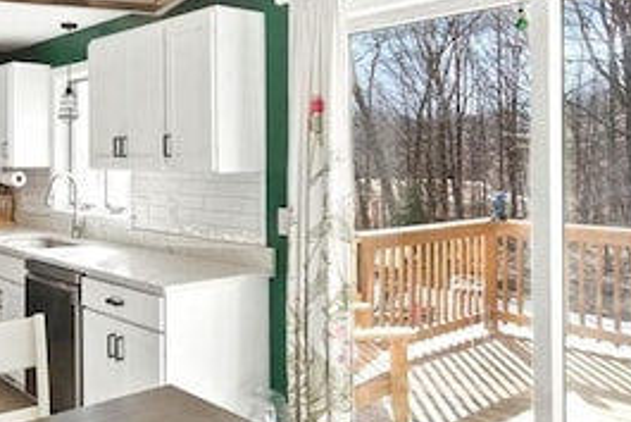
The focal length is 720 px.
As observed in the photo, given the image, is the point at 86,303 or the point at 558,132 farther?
the point at 86,303

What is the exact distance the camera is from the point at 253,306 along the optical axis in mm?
3437

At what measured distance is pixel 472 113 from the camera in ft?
9.45

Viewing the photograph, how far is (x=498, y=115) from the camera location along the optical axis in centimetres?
279

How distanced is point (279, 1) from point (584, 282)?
1.67m

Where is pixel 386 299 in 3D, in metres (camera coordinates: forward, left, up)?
(3.20, -0.28, -0.37)

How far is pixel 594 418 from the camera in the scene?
2659mm

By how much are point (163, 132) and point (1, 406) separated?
79.6 inches

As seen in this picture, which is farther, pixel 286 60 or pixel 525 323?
pixel 286 60

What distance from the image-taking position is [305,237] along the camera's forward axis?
3094 millimetres

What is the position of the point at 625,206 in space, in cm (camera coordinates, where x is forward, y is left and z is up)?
(252, -96, 3)

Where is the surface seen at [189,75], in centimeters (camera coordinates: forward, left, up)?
(333, 61, 65)

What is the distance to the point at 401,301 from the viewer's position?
3164 millimetres

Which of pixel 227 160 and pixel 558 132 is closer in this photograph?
pixel 558 132

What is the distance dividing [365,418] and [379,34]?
65.5 inches

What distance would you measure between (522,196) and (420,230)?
0.48 m

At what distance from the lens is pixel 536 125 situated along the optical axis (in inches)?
103

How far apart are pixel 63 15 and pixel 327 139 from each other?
7.52 ft

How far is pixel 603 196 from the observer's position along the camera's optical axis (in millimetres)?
2562

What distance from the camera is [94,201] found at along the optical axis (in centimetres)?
480

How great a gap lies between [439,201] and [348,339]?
667mm
